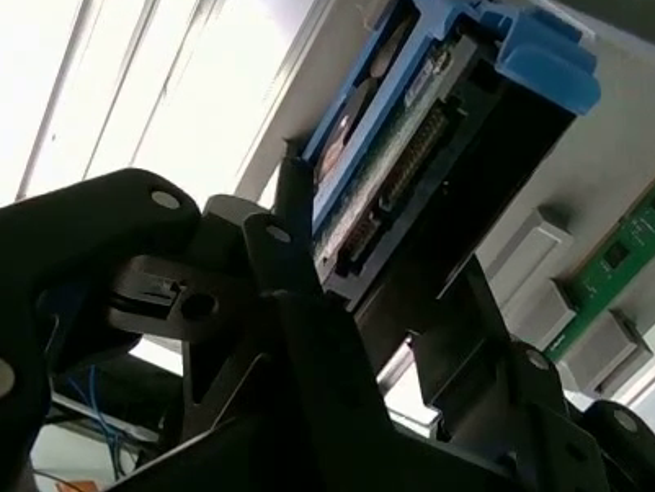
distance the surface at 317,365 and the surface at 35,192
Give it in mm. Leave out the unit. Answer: 253
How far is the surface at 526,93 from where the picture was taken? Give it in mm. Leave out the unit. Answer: 112
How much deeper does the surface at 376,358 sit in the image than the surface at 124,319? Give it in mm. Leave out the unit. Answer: 30
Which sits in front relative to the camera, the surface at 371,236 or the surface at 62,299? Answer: surface at 62,299
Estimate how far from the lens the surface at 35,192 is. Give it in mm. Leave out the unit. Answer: 295
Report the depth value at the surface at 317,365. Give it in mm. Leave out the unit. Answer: 83
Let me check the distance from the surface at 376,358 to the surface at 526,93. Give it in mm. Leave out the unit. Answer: 62
